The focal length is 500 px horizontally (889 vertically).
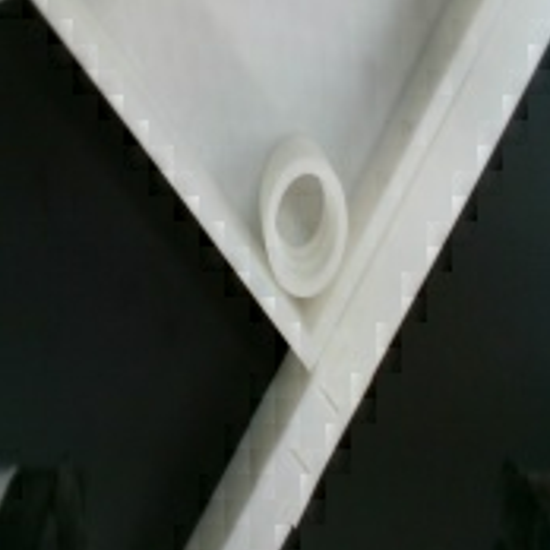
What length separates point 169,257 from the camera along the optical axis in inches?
8.69

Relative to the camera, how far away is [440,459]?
261mm

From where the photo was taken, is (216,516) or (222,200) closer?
(222,200)

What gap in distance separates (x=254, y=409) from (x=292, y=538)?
0.045 meters

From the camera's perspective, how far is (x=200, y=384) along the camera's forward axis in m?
0.235

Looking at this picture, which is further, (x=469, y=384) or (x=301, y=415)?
(x=469, y=384)

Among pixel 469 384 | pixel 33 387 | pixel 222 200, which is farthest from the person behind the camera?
pixel 469 384

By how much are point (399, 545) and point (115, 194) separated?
0.573ft

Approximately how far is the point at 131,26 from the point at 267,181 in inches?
2.57

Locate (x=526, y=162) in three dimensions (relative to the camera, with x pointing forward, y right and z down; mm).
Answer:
(236, 116, -29)

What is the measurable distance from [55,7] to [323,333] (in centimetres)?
12.3

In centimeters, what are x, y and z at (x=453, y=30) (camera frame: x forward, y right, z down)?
(20.1, 7.1, -5.5)

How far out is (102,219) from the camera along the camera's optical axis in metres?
0.213

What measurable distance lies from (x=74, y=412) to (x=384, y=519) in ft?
0.512

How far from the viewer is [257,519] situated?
8.59 inches

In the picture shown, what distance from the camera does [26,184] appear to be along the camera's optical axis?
0.206 m

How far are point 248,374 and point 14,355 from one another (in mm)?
105

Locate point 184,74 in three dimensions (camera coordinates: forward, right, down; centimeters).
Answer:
(20.4, -3.7, -4.7)

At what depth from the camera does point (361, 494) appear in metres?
0.257

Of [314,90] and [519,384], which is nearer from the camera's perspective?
[314,90]

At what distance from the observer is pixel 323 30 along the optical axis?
20.9 cm

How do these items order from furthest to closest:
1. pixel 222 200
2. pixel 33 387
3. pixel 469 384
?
pixel 469 384 → pixel 33 387 → pixel 222 200

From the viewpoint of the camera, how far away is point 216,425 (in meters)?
0.240
